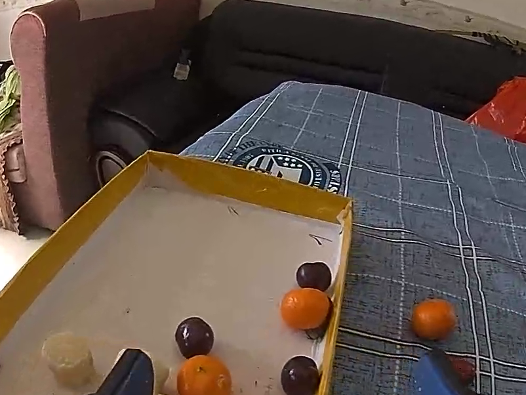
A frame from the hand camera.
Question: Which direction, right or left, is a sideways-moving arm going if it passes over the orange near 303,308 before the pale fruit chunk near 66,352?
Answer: Left.

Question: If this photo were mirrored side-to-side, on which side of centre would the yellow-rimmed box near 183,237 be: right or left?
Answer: Right.

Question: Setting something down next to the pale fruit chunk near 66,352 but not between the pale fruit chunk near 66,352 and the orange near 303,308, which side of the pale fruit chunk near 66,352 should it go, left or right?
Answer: Left.

